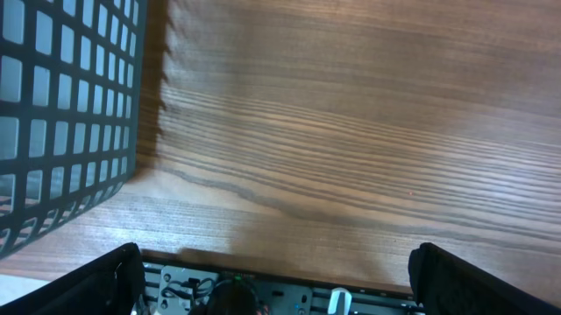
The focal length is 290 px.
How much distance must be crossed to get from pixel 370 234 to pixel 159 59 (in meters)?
0.370

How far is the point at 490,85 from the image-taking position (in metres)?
0.375

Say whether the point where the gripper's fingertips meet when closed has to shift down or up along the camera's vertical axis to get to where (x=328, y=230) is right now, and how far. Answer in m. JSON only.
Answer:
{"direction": "down", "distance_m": 0.066}

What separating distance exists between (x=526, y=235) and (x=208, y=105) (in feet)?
1.537

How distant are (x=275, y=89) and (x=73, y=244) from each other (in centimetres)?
35.5

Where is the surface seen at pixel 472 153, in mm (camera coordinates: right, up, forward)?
(258, 6, 380)

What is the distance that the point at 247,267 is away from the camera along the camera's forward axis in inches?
15.49

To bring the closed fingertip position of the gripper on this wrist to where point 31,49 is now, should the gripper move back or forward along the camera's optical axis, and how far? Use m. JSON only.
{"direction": "forward", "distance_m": 0.089}

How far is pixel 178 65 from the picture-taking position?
0.378 m

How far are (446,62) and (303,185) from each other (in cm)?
25.0

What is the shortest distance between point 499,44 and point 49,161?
512mm

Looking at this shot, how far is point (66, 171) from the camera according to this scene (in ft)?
0.764

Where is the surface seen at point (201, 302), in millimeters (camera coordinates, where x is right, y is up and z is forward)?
(-106, -190, 371)

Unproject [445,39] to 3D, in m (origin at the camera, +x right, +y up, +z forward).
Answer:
(0.216, 0.156, 0.372)

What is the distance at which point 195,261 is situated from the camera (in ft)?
1.292

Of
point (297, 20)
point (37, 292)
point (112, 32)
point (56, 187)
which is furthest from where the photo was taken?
point (297, 20)

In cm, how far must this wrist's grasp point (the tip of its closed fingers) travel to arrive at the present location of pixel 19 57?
20.7

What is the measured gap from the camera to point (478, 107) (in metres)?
0.377

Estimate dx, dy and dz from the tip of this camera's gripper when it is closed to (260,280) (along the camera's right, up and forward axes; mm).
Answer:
(-26, -126, 273)

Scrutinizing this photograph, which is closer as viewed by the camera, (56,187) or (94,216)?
(56,187)

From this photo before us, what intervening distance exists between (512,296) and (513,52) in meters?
0.437

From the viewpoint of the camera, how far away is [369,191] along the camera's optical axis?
385 millimetres

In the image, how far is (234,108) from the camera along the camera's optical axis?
1.248ft

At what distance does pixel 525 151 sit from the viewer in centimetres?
37.9

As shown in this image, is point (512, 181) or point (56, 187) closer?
point (56, 187)

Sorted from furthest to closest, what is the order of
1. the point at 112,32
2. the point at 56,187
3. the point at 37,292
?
the point at 112,32 → the point at 56,187 → the point at 37,292

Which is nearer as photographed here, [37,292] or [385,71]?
[37,292]
